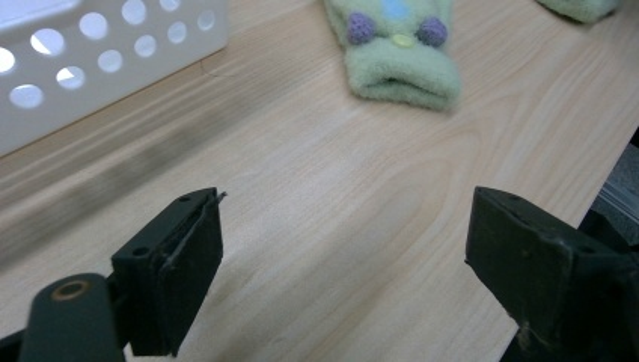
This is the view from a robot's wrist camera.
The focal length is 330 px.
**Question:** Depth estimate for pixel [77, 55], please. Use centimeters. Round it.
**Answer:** Pixel [77, 55] is at a depth of 11 cm.

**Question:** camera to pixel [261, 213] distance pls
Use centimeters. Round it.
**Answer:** From where the picture was taken, pixel [261, 213] is about 13 cm away.

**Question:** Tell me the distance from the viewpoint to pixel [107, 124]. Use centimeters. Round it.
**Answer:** Seen from the camera, pixel [107, 124] lies at a depth of 14 cm.

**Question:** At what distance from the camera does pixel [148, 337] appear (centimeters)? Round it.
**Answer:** Pixel [148, 337] lies at roughly 6 cm from the camera.

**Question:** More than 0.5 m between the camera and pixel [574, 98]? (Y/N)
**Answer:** N.

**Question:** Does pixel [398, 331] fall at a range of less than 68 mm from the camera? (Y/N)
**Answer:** N.

